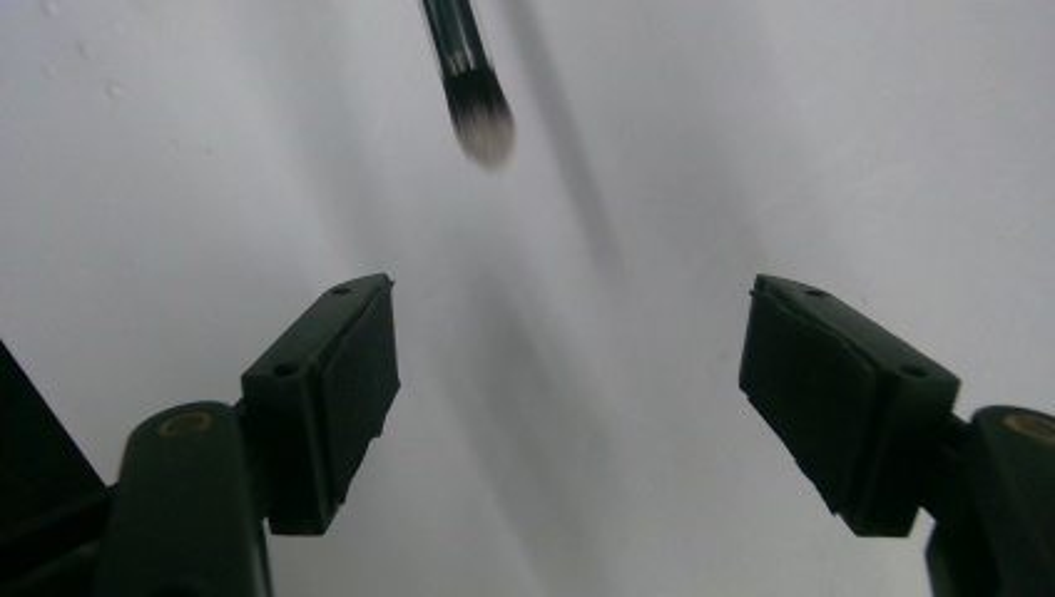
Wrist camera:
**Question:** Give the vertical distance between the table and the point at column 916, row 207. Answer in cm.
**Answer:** 0.0

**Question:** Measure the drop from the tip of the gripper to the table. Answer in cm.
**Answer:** 4.1

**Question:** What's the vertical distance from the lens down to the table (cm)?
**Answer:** 14.9

